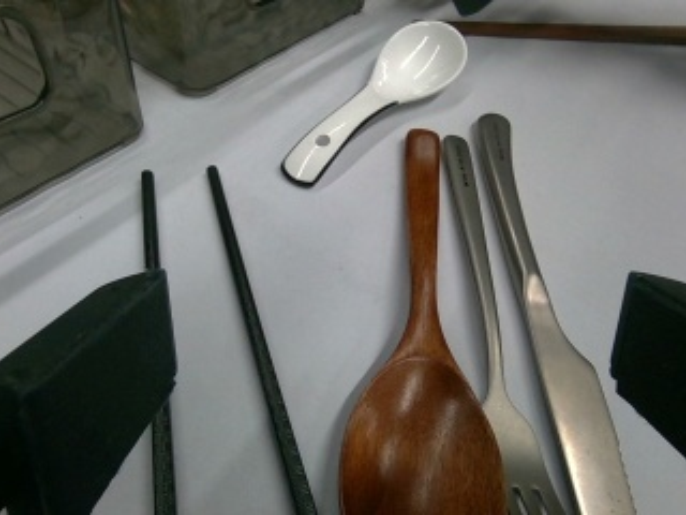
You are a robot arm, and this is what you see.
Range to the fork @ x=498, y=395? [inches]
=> 5.7 in
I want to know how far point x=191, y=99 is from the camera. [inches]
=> 8.5 in
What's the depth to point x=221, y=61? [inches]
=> 8.5 in
